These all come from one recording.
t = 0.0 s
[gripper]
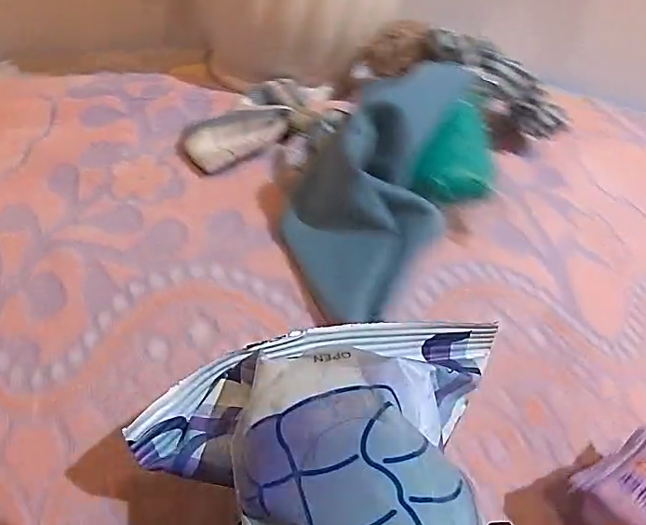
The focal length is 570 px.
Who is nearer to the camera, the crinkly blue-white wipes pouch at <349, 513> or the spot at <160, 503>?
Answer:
the crinkly blue-white wipes pouch at <349, 513>
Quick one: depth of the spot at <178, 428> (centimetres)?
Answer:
roughly 11.6 cm
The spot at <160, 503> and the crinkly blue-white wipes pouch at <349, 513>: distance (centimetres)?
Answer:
roughly 7.1 cm
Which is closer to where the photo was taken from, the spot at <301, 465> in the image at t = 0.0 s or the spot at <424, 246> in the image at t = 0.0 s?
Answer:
the spot at <301, 465> in the image at t = 0.0 s
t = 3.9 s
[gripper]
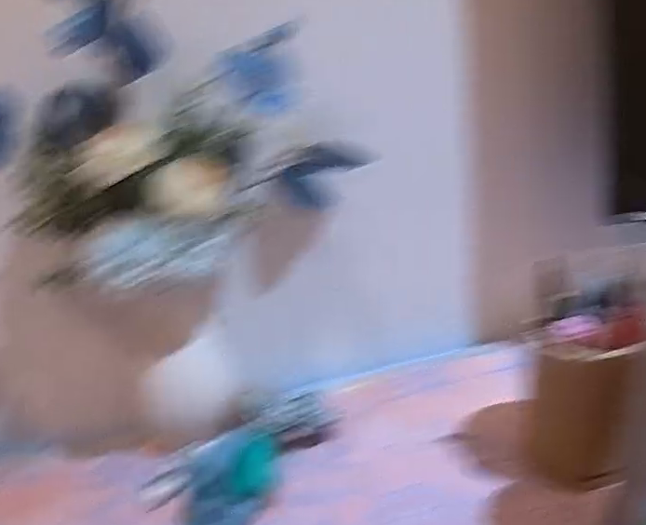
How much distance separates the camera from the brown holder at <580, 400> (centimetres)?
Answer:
roughly 34.0 cm
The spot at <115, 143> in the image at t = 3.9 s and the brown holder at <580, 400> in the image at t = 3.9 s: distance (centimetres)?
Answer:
roughly 35.9 cm
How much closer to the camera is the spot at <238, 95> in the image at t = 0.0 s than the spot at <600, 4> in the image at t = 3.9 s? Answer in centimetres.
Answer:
15.1 cm
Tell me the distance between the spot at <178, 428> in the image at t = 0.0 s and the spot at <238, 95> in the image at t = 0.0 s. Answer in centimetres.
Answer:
roughly 18.1 cm
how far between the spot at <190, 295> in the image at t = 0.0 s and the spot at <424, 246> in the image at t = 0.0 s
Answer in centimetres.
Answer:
roughly 7.8 cm
